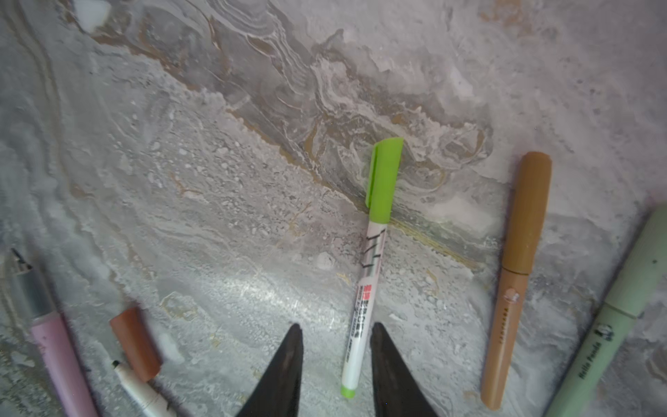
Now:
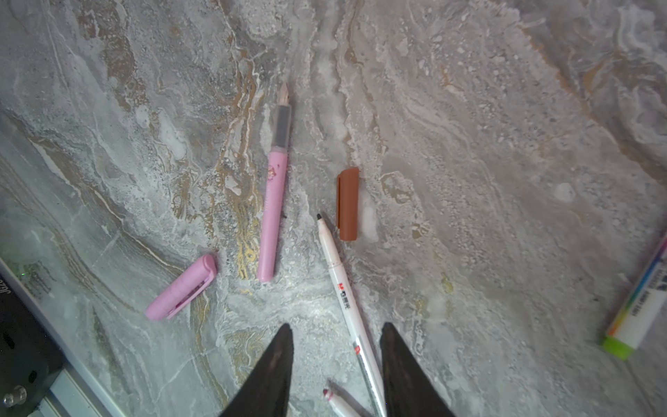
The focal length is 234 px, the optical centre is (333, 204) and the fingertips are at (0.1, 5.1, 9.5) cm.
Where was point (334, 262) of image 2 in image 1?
[146, 402]
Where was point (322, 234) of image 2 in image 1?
[124, 380]
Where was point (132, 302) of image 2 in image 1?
out of view
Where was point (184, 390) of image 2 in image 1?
out of view
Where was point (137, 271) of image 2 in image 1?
out of view
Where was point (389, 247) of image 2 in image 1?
[197, 362]
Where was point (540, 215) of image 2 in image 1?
[312, 288]
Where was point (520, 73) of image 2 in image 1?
[247, 159]
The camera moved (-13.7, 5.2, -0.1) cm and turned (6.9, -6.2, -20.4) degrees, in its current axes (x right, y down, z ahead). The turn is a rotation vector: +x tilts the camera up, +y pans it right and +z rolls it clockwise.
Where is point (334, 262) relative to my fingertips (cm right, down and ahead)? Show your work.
Same point in image 1: (146, 402)
Lens distortion: small
Without the rotation = (146, 402) rotated by (-6.9, 6.2, 20.4) degrees = (110, 356)
Disparity in x = 110 - 334 = -224 px
Pixels from centre = 110 - 333 = -223 px
Depth = (focal length * move right - pixels from centre * move ahead) / disparity = (234 * (-13.7) - (-223) * (-0.1)) / (-224) = (-3205.8 - 22.3) / (-224) = -3228.1 / (-224) = 14.4 cm
Right of the camera ≈ 0.1 cm
Down from the camera ≈ 3.3 cm
Offset = (right, down, depth) - fingertips = (0.1, 3.3, 14.4) - (0.1, 5.1, 9.5) = (0.0, -1.8, 4.9) cm
Between the fingers? no
